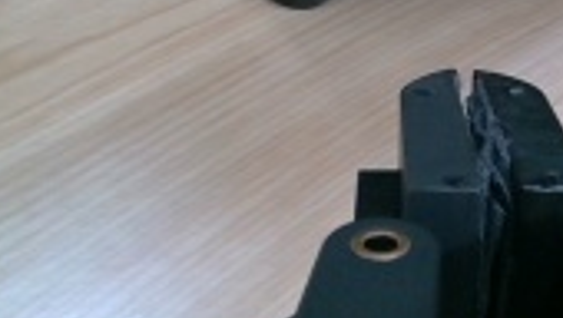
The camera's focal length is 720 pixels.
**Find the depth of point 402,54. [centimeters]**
About 20.8cm

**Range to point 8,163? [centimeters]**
About 18.2cm

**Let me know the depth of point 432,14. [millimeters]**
About 216mm

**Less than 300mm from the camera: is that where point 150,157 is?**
Yes

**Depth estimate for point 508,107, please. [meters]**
About 0.096m

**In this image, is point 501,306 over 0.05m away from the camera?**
Yes

